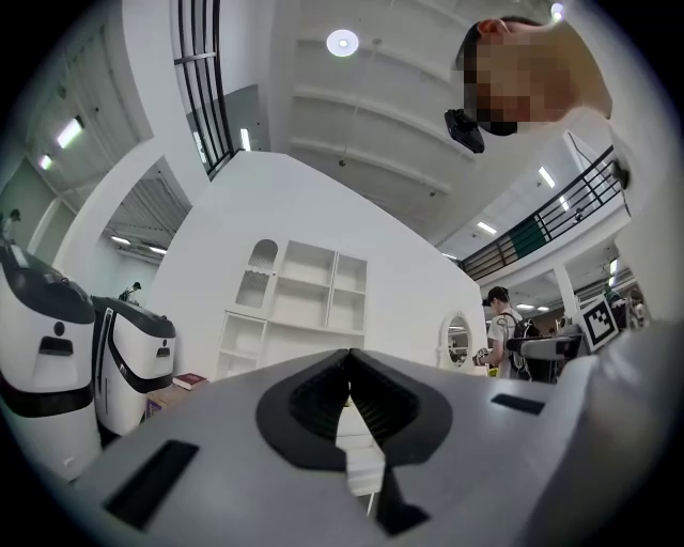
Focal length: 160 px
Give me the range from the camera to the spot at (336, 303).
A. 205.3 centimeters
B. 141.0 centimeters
B
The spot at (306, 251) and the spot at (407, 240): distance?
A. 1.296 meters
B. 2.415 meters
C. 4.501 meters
A
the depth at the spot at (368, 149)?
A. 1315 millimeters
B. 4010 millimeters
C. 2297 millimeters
B
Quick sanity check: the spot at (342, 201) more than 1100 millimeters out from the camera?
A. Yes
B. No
A
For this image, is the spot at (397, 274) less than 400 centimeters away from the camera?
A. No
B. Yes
B
